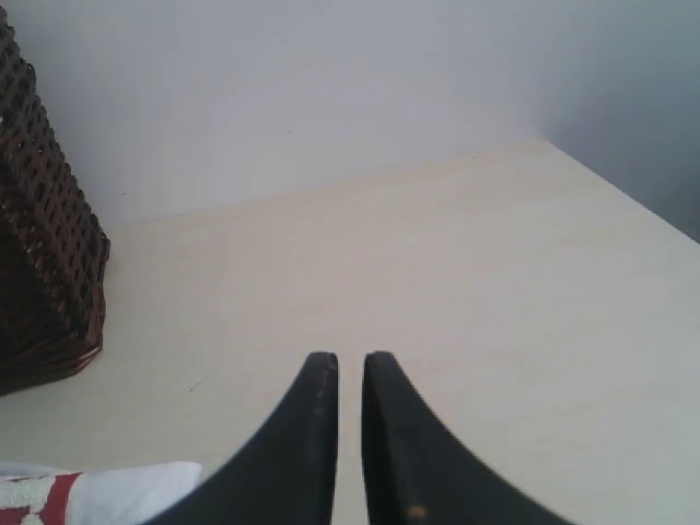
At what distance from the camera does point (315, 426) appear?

About 8.5 cm.

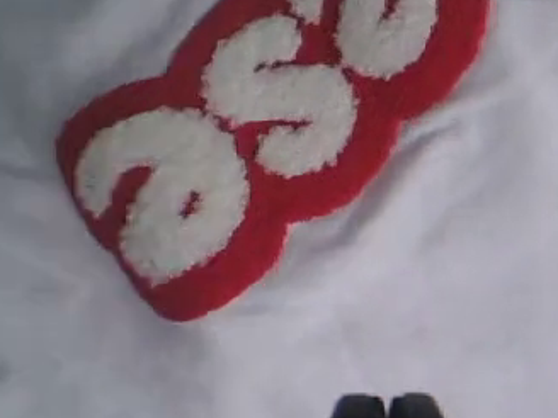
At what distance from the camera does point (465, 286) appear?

About 21.3 cm.

